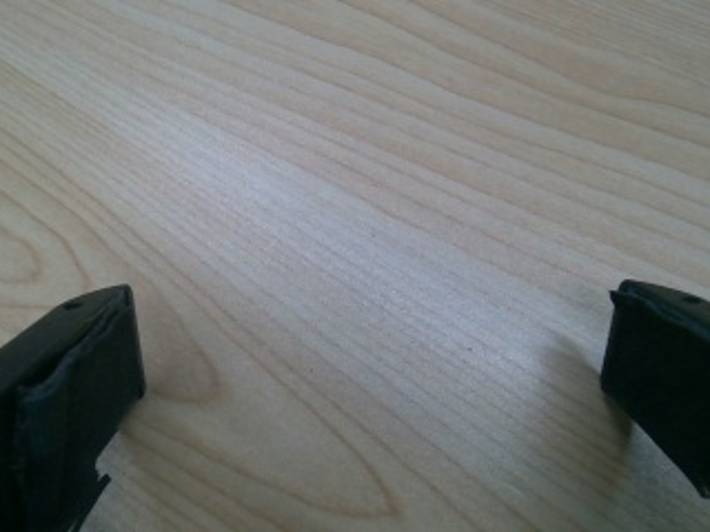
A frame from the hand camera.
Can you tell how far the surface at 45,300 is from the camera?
~10.4 centimetres
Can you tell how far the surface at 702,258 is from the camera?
~11.6 centimetres
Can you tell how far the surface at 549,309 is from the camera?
~10.9 centimetres
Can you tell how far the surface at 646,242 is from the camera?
~11.7 centimetres
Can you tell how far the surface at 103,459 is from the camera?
~9.1 centimetres
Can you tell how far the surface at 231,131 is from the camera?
~12.7 centimetres
